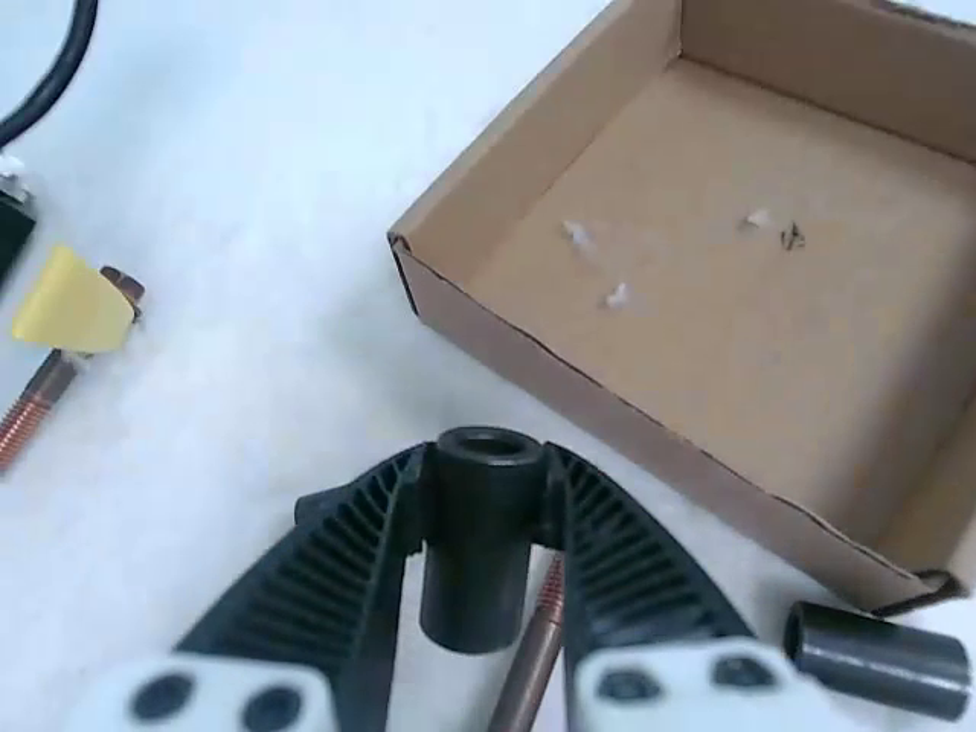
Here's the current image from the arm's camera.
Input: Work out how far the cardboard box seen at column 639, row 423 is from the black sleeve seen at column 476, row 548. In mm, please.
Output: 61 millimetres.
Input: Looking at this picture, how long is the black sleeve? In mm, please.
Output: 40 millimetres.
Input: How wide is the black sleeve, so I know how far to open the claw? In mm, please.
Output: 18 millimetres.
